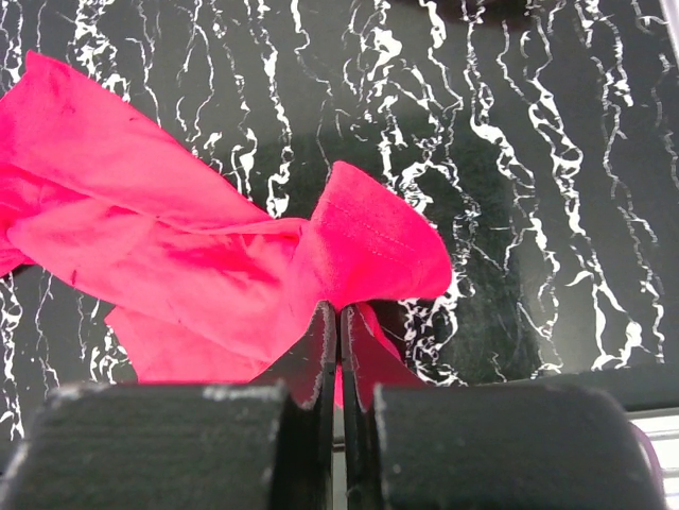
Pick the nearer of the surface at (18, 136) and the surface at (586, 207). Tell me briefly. I'd say the surface at (586, 207).
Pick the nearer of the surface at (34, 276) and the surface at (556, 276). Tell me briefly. I'd say the surface at (556, 276).
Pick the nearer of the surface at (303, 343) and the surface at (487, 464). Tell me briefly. I'd say the surface at (487, 464).
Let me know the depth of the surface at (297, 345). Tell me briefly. It's roughly 10.3 cm from the lens.
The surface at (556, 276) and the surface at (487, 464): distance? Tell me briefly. About 38.9 cm.
